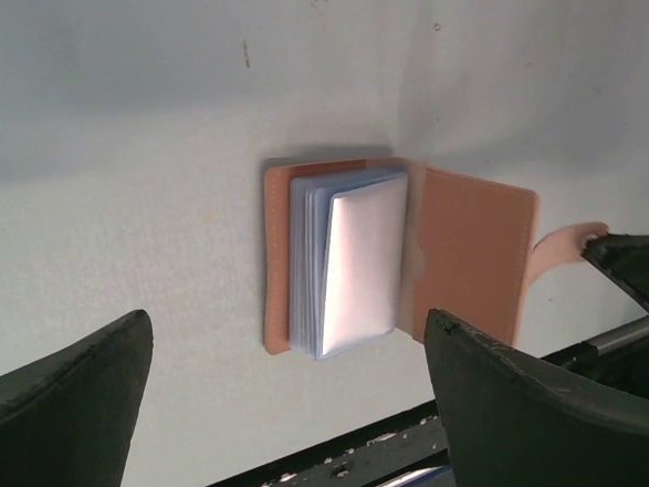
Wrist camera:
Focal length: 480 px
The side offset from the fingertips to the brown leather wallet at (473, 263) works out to 3 in to the right.
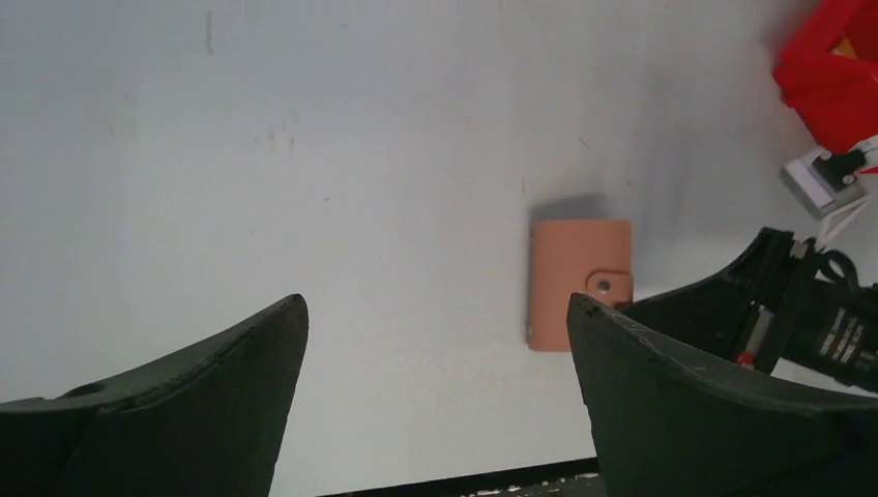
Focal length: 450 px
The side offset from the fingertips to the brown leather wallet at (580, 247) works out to 4 in to the right.
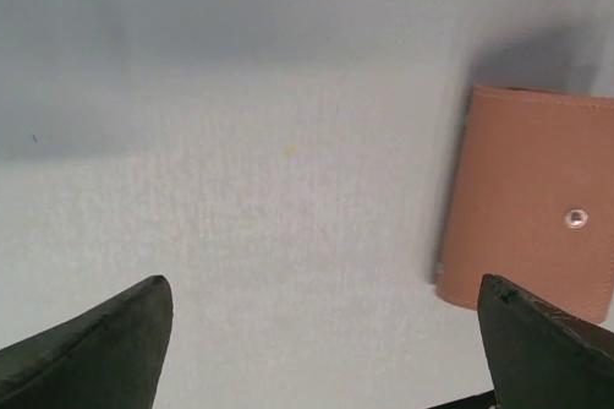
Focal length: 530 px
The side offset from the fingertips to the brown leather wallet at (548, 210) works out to 4 in to the right.
